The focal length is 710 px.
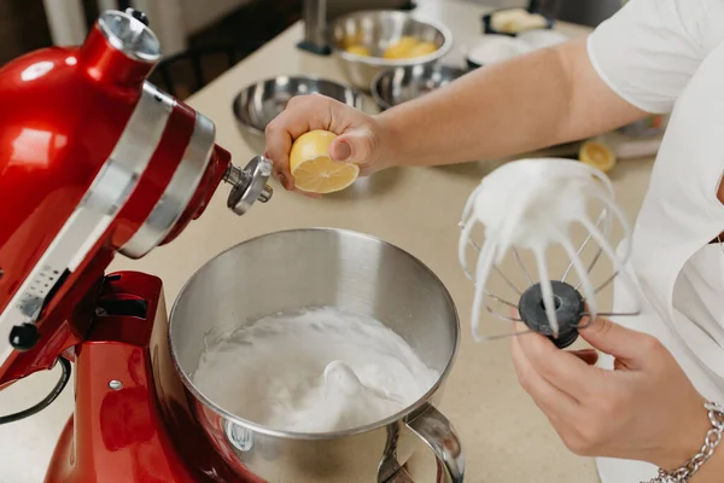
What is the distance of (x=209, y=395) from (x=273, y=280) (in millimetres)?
152

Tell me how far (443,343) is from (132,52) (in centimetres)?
40

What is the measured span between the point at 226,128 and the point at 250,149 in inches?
3.5

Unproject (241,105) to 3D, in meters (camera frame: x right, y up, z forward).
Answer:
(-0.23, 0.26, 1.33)

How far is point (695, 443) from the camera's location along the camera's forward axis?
0.60m

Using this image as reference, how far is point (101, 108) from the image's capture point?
1.62ft

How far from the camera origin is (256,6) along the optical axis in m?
3.34

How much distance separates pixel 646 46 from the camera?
87 centimetres

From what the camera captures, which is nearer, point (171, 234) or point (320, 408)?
point (171, 234)

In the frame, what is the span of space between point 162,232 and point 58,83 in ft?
0.42

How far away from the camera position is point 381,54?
1.60m

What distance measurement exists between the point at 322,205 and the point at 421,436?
639mm

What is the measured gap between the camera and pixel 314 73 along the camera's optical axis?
4.93ft

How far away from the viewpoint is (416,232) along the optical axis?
1.12 metres

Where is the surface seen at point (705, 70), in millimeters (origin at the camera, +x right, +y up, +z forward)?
(370, 184, 762)

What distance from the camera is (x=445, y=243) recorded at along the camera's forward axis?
43.4 inches

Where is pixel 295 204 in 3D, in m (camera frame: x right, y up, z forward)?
(-0.11, 0.06, 1.16)

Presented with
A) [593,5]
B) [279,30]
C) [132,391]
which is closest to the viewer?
[132,391]

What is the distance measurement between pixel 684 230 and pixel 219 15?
2.75 meters

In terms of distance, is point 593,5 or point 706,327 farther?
point 593,5

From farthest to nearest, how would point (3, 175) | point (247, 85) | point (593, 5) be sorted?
point (593, 5), point (247, 85), point (3, 175)

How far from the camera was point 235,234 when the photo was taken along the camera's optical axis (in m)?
1.09
